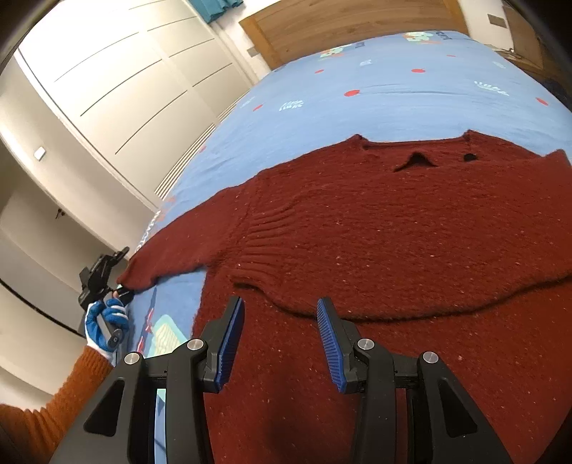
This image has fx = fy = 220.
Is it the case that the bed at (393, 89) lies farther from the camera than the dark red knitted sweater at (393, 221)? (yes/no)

Yes.

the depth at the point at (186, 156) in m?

1.147

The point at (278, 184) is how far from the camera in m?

0.333

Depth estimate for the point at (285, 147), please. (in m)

0.427

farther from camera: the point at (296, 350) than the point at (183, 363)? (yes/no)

Yes.

